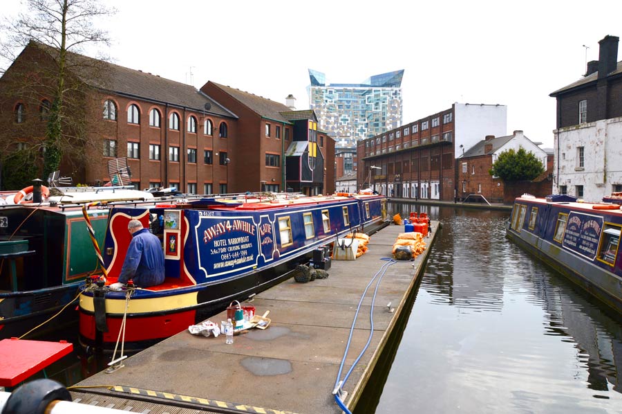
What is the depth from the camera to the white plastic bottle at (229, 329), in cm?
660.9
